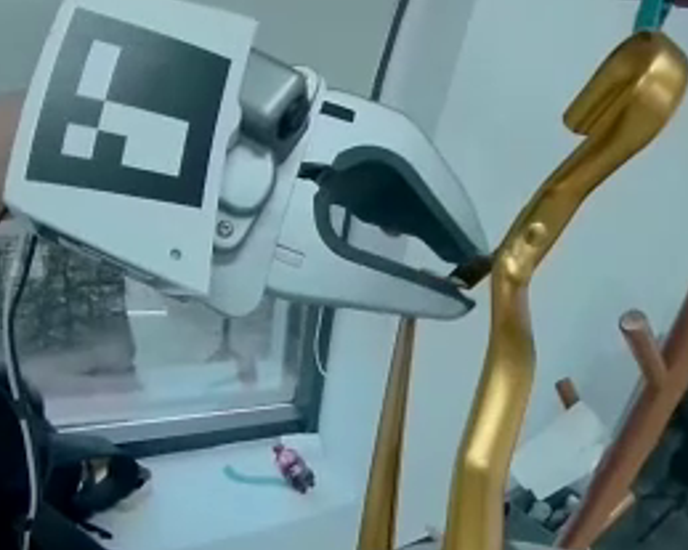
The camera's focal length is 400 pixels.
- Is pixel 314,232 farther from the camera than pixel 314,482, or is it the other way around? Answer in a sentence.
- Measured from the camera, the farther of pixel 314,232 and pixel 314,482 is pixel 314,482.
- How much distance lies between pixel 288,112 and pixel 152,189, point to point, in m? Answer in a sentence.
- Measured point to point, pixel 288,112 and pixel 152,189 are 0.052m apart.
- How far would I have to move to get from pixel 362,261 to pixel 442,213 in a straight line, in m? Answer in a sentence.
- The distance separating pixel 362,261 and pixel 442,213 is roughly 0.045m.
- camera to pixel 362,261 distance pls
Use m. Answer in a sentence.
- Pixel 362,261 has a depth from the camera of 0.180m.
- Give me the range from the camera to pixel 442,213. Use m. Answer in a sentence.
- The depth of pixel 442,213 is 0.188m.
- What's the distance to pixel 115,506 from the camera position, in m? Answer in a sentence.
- Pixel 115,506 sits 0.774m from the camera.
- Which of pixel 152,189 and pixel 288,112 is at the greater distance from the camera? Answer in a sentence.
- Checking pixel 152,189 against pixel 288,112, the farther from the camera turns out to be pixel 288,112.
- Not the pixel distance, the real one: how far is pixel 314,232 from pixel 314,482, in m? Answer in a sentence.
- From pixel 314,232 to pixel 314,482 it is 0.903m.
